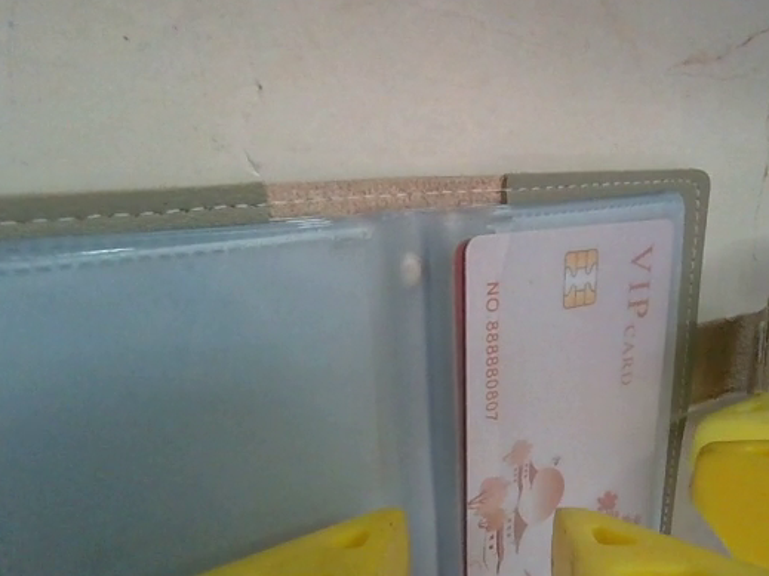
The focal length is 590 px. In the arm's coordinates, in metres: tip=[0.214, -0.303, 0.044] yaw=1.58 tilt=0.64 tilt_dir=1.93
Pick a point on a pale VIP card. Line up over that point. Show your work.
Pale VIP card: at (566, 305)
Spot straight below the gripper: (415, 482)
Gap right in the image ≈ 0.034 m
Gap up in the image ≈ 0.030 m
Image right, in the arm's axes = (cos(yaw), sin(yaw)) = (cos(1.58), sin(1.58)) = (-0.009, 1.000)
Image up, in the arm's axes = (-sin(yaw), cos(yaw)) = (-1.000, -0.009)
Move = gap right × image right + gap up × image up = 0.034 × (-0.009, 1.000) + 0.030 × (-1.000, -0.009) = (-0.030, 0.034) m
Target = tip + move = (0.214, -0.303) + (-0.030, 0.034) = (0.184, -0.269) m
Length of the move = √((-0.030)² + 0.034²) = 0.045 m
Lined up already (within 0.02 m)? 0.045 ≥ 0.02, so no
